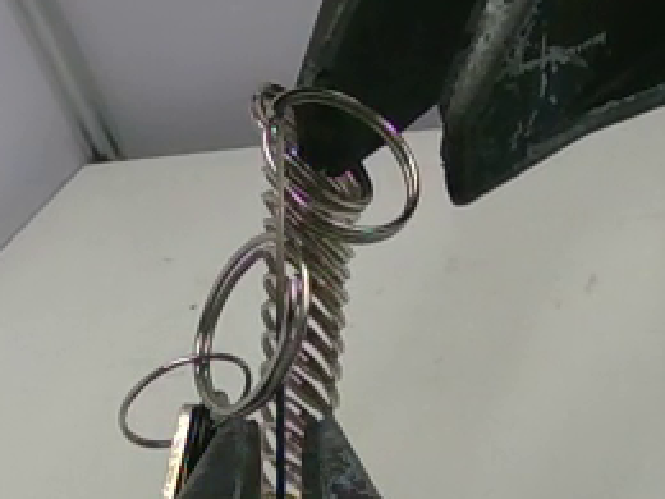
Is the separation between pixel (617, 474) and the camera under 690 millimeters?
yep
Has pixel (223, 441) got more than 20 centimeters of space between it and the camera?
nope
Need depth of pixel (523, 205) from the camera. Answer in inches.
roughly 26.7 inches
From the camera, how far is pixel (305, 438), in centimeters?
roughly 13.0 centimeters
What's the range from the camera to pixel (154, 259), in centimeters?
roughly 77.9 centimeters
